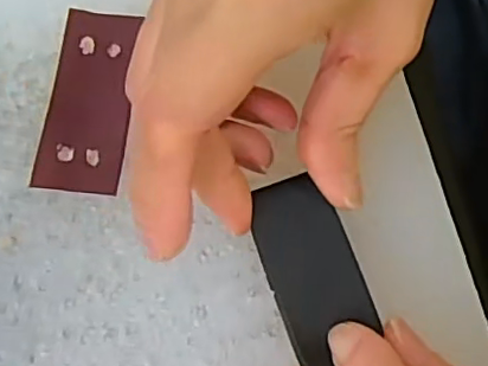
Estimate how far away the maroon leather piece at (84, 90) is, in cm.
22.1
